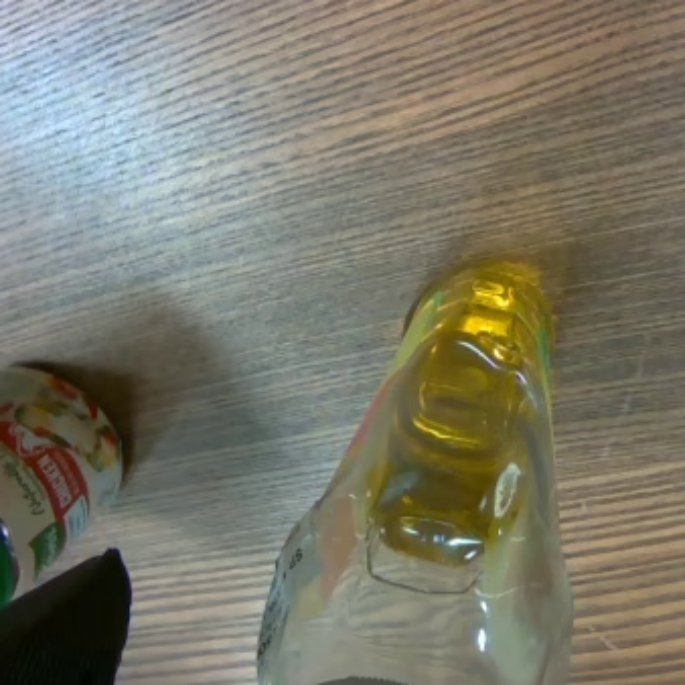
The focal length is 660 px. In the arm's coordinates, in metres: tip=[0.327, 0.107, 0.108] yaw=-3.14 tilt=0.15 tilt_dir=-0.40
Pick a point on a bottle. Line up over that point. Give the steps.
Bottle: at (418, 613)
Spot straight below the gripper: (479, 324)
Gap right in the picture ≈ 0.002 m
Gap up in the picture ≈ 0.009 m, ignoring height (the point only appears below the landing spot because of the viewpoint)
Picture right, in the arm's axes = (cos(yaw), sin(yaw)) = (cos(-3.14), sin(-3.14)) = (-1.000, -0.002)
Picture up, in the arm's axes = (-sin(yaw), cos(yaw)) = (0.002, -1.000)
Move = gap right × picture right + gap up × picture up = 0.002 × (-1.000, -0.002) + 0.009 × (0.002, -1.000) = (-0.002, -0.009) m
Goal = tip + move = (0.327, 0.107) + (-0.002, -0.009) = (0.325, 0.098) m
Distance to move = √((-0.002)² + (-0.009)²) = 0.009 m
Lined up before the move (within 0.02 m)? 0.009 < 0.02, so yes
